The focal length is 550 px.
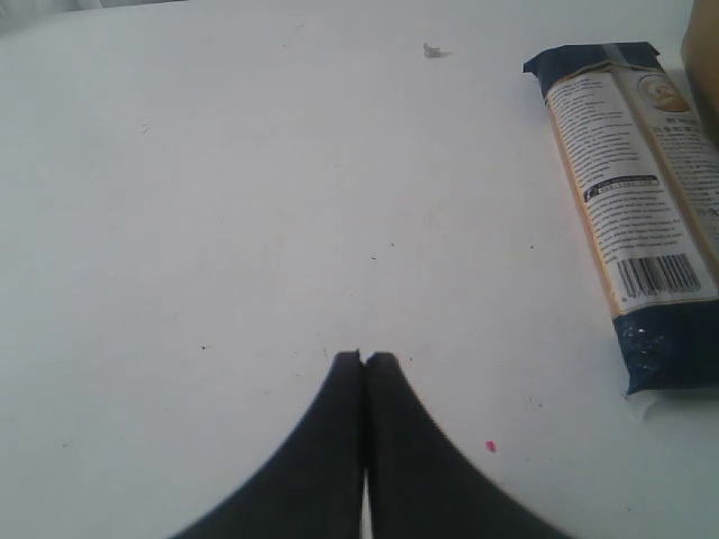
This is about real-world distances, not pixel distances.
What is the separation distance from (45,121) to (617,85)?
1.555 feet

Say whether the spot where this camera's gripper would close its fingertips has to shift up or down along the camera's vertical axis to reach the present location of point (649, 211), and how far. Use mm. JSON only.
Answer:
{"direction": "up", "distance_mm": 50}

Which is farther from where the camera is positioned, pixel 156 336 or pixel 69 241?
pixel 69 241

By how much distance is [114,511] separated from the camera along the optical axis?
24.4cm

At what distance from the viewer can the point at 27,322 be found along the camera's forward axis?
0.331 m

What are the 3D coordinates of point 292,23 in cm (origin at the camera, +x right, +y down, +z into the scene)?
(-7.0, -23.8, 59.7)

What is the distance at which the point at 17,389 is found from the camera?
0.975 feet

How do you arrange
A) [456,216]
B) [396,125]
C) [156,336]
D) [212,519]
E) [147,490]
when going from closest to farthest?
1. [212,519]
2. [147,490]
3. [156,336]
4. [456,216]
5. [396,125]

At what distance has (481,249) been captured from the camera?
334 mm

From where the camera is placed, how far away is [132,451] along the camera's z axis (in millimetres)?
264

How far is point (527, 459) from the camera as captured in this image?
242 mm

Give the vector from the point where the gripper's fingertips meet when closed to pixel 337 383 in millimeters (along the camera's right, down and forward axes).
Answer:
(-5, -7, -20)

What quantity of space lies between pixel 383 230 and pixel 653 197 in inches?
6.14

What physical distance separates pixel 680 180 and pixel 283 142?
27.4 centimetres

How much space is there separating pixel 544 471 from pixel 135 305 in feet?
0.784

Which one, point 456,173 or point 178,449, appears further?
point 456,173

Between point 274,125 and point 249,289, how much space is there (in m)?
0.177

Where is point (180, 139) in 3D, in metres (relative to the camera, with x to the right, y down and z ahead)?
(-0.145, -0.086, 0.454)

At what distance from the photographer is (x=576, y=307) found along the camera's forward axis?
0.978 feet

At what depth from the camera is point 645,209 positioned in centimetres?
31.0

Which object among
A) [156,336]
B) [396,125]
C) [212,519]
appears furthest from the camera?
[396,125]

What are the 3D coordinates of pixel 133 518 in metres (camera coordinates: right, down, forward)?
(-0.097, 0.118, 0.241)

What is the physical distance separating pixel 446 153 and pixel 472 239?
91 millimetres

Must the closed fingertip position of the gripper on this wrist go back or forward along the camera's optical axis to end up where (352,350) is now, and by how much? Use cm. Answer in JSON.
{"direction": "forward", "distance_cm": 17.1}

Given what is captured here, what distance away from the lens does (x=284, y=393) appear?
10.92 inches

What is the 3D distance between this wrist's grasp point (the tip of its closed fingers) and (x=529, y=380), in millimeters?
174

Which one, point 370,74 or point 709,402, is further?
point 370,74
